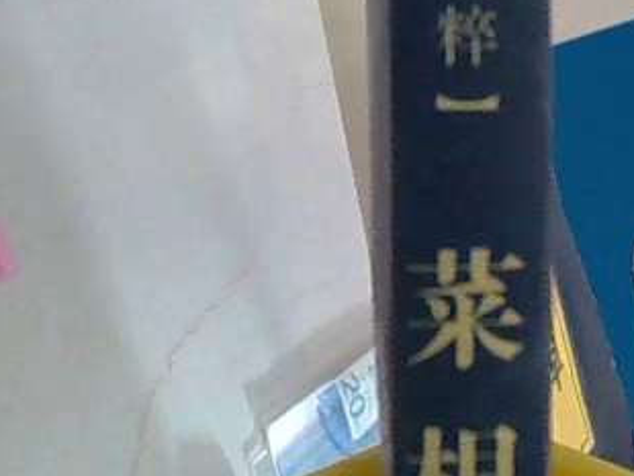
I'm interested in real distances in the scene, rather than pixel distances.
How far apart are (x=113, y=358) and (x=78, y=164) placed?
10.1cm

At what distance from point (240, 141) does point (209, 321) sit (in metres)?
0.137

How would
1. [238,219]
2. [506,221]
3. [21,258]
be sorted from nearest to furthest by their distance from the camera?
[506,221] → [21,258] → [238,219]

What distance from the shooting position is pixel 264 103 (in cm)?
61.1

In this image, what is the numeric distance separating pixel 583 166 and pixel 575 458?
0.642m

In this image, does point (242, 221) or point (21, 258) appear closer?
point (21, 258)

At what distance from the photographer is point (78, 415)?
402mm

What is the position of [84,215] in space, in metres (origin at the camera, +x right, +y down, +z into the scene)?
(-0.116, -0.012, 0.433)

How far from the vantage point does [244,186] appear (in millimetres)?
563

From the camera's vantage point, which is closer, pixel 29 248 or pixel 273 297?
pixel 29 248

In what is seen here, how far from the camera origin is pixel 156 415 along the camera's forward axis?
17.47 inches

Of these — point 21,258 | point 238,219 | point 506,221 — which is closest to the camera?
point 506,221

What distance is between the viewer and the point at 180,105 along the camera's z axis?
1.717 feet

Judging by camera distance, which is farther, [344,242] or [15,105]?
[344,242]

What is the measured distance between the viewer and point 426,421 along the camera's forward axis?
48 millimetres

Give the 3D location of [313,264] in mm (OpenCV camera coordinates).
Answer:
(-1, 19, 618)

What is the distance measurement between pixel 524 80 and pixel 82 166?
16.36 inches

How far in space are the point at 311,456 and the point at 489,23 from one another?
1.742ft

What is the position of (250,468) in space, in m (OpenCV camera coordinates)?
(-0.037, 0.136, 0.498)

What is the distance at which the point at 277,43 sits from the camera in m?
0.652

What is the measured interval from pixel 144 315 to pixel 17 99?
5.02 inches

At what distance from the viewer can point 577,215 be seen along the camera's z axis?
68.5cm

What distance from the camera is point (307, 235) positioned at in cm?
62.2
